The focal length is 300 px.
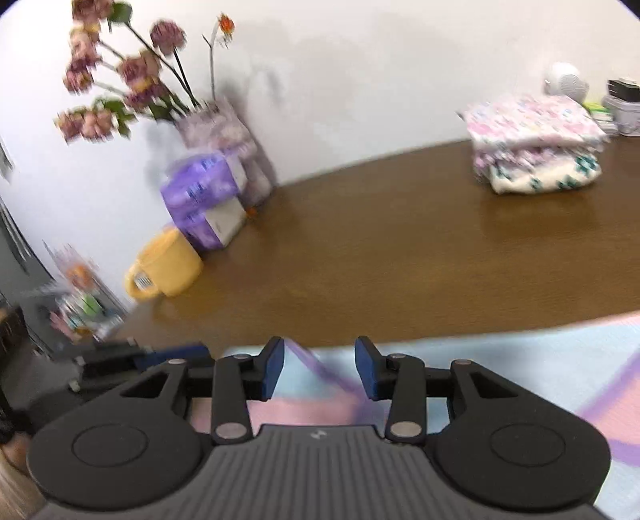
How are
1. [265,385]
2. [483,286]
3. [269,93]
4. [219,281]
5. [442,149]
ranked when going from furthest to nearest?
1. [269,93]
2. [442,149]
3. [219,281]
4. [483,286]
5. [265,385]

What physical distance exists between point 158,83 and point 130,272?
0.34 metres

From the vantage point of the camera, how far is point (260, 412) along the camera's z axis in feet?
0.66

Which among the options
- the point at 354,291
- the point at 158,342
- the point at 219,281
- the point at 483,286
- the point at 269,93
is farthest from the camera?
the point at 269,93

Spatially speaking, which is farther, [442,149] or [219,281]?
[442,149]

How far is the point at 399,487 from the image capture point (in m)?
0.04

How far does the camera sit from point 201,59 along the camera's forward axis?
1.645 ft

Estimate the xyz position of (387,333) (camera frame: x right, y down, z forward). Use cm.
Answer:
(5.5, 5.1, 23.7)

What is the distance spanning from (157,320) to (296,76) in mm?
511

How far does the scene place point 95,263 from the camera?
4.238 feet

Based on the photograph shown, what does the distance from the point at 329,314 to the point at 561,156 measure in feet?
1.06

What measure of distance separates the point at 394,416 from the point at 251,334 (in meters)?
0.26

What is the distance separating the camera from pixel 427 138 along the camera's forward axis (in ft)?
1.67

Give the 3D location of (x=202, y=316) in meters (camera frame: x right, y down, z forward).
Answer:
(-0.156, 0.060, 0.371)

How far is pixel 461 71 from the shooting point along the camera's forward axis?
1.312ft

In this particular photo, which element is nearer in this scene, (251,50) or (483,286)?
(483,286)

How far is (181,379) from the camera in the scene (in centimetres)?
7.5

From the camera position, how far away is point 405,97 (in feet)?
1.54

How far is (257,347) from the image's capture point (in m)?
0.28

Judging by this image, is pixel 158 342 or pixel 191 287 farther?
pixel 191 287

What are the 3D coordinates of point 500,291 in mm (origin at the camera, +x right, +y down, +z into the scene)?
(149, 17, 216)

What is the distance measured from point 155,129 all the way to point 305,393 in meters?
0.78

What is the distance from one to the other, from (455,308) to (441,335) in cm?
2.9
